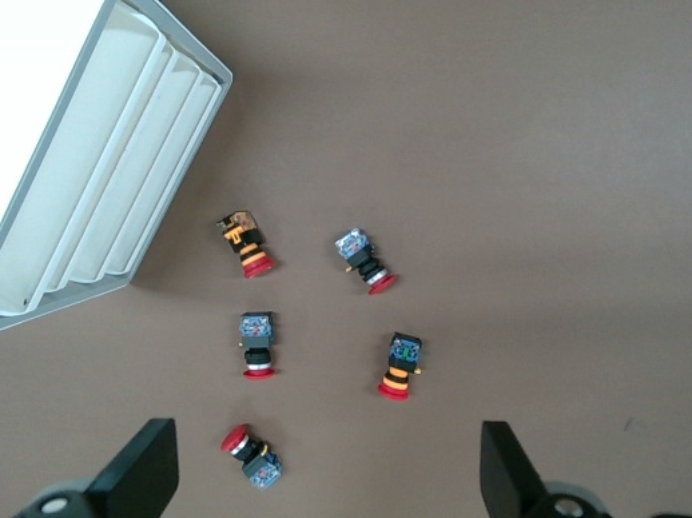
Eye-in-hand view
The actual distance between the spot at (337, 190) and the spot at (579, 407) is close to 16.2 inches.
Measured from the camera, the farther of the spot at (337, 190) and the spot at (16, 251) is the spot at (337, 190).
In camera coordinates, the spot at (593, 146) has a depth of 24.1 inches.
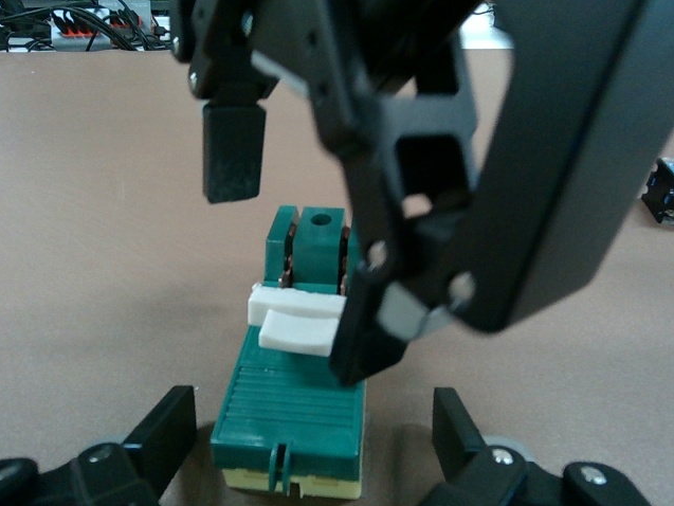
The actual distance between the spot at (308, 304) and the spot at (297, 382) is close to 1.0 inches.
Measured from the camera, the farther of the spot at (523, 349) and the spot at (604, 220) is the spot at (523, 349).
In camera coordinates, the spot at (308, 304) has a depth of 5.3 inches.
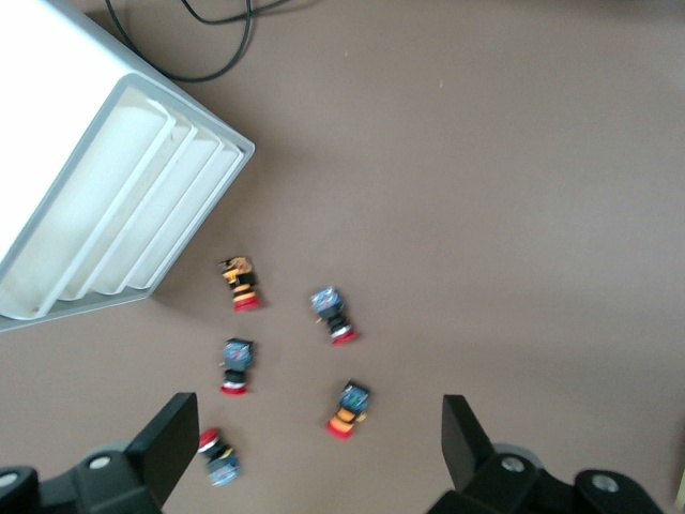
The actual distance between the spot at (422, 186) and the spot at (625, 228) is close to 10.8 inches.
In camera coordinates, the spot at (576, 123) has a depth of 21.5 inches.
